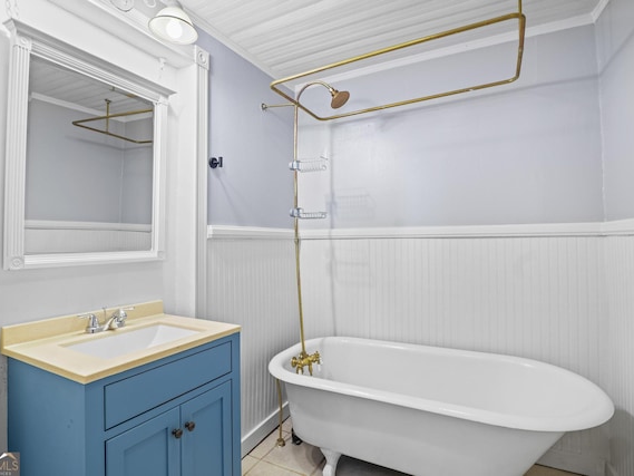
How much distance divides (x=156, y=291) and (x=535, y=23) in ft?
8.39

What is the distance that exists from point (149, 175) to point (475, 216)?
74.0 inches

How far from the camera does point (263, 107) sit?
2.37m

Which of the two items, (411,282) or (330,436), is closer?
(330,436)

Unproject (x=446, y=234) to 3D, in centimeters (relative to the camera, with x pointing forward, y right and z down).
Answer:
(226, 81, -2)

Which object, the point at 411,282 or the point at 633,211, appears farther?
the point at 411,282

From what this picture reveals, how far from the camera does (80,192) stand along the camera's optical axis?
1.47 metres

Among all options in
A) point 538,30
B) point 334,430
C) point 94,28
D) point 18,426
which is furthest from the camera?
point 538,30

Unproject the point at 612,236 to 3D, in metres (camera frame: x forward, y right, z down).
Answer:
(1.84, 1.48, -0.01)

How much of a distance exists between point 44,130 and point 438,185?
208cm

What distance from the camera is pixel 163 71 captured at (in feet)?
5.95

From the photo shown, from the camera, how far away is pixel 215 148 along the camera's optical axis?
2005mm

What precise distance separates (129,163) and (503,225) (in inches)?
81.4

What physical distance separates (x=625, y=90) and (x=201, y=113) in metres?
2.05

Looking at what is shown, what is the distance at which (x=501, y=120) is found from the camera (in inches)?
85.6

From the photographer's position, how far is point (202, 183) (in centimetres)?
188

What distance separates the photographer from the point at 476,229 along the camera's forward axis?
219 centimetres

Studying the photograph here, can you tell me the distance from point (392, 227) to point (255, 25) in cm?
148

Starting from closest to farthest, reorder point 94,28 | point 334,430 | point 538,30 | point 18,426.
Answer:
point 18,426
point 94,28
point 334,430
point 538,30

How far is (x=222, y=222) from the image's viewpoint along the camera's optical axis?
204 cm

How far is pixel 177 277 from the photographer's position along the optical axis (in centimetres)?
186

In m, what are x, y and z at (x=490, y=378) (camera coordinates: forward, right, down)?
(2.01, 0.97, 0.78)

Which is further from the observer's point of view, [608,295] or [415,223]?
[415,223]
